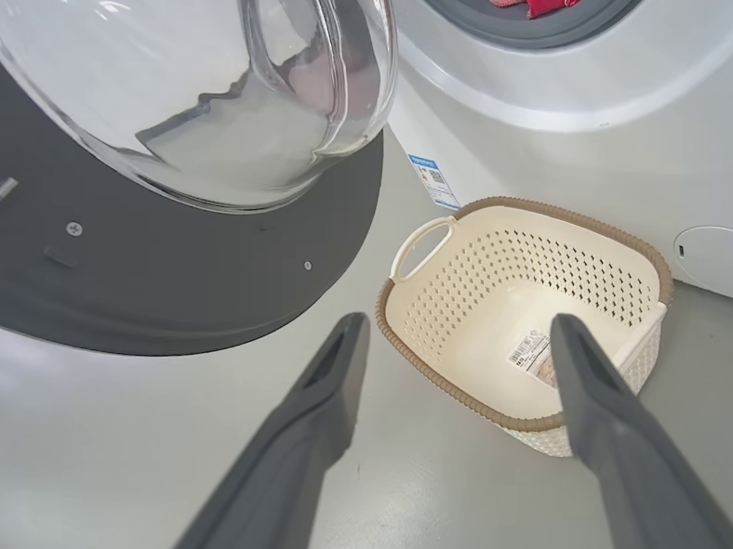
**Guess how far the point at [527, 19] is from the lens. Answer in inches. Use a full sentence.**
The range from the camera to the point at [527, 19] is 17.2 inches.

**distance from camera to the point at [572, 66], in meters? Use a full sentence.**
Relative to the camera, the point at [572, 66] sits at a depth of 0.408 meters.

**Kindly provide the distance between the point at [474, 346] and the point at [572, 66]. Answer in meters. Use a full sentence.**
The distance separating the point at [474, 346] and the point at [572, 66] is roughly 0.365 meters.

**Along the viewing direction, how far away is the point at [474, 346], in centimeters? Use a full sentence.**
The estimated depth of the point at [474, 346] from the camera is 61.8 centimeters.

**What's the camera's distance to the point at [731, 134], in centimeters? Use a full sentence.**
In this image, the depth of the point at [731, 134] is roughly 31.5 centimeters.

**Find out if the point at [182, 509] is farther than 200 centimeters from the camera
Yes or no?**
No.

